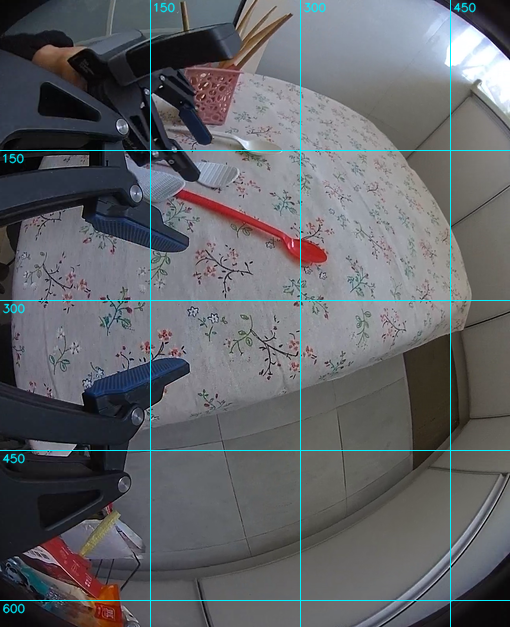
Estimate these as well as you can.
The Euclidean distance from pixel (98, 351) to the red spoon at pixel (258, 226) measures 0.194 m.
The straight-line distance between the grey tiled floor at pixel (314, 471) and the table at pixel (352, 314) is 0.479 m.
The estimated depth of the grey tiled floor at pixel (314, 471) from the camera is 0.487 m.
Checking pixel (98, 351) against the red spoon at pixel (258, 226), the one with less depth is pixel (98, 351).
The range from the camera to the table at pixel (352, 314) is 0.245 m.
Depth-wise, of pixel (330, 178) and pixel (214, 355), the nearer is pixel (214, 355).
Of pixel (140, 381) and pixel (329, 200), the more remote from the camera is pixel (329, 200).
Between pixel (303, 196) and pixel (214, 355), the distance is 0.226 m.
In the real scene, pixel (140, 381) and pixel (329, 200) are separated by 0.311 m, point to point.
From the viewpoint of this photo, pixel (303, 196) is 0.282 m away.
